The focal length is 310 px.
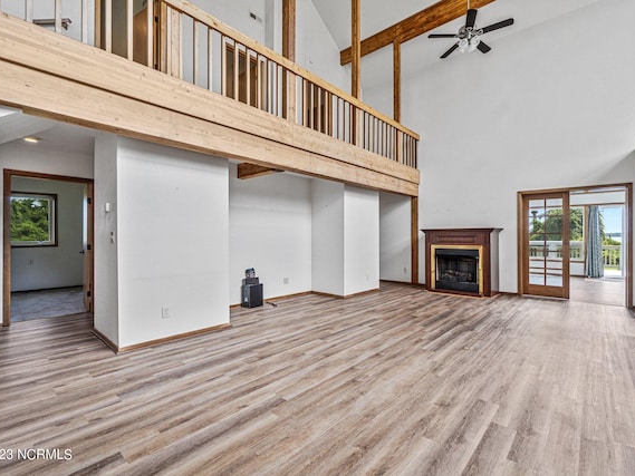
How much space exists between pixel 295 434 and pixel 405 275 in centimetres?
614

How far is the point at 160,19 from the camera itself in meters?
3.01

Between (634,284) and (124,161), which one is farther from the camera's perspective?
(634,284)

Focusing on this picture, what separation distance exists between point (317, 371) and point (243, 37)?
349 centimetres

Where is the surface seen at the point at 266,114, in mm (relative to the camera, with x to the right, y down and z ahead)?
(-583, -1424, 3643)

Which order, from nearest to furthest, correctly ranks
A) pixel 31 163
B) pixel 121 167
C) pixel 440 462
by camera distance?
1. pixel 440 462
2. pixel 121 167
3. pixel 31 163

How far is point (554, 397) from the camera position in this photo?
2254 millimetres

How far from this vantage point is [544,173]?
581cm

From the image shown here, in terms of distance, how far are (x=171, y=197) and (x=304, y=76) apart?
2284 millimetres

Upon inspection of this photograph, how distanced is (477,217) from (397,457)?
19.4 feet

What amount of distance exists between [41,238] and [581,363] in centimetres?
1006

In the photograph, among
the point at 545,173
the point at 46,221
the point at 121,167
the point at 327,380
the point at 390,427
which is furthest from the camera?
the point at 46,221

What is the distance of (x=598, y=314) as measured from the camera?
15.1 ft

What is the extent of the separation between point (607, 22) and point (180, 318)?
8.14 meters

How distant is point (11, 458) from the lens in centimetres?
176

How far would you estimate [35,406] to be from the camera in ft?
7.51

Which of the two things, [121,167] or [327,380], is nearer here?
[327,380]

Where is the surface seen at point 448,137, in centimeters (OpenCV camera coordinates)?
(292, -224, 691)

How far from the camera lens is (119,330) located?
3310 millimetres

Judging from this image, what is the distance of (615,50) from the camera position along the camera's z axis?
511 centimetres

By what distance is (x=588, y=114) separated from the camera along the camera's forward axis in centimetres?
536

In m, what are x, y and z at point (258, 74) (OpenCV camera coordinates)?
(-0.66, -1.85, 3.58)

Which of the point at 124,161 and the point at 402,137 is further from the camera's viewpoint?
the point at 402,137
